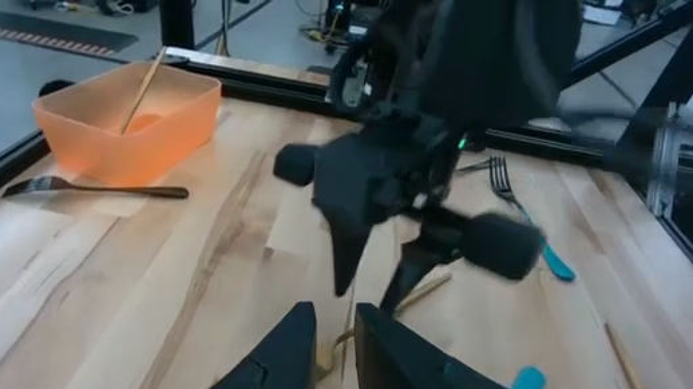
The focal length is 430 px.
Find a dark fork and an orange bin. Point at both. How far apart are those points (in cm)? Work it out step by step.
Dark fork: pixel (499, 179), depth ≈ 55.7 cm
Orange bin: pixel (142, 151), depth ≈ 43.7 cm
Offset across the image ≈ 41.8 cm
Depth offset = 55.7 - 43.7 = 12.0 cm
Straight-line distance = √(offset across the image² + depth offset²) = √(41.8² + 12.0²) = 43.5 cm
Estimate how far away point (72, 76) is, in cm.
266.1
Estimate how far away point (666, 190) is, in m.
0.547
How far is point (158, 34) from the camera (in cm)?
344.2
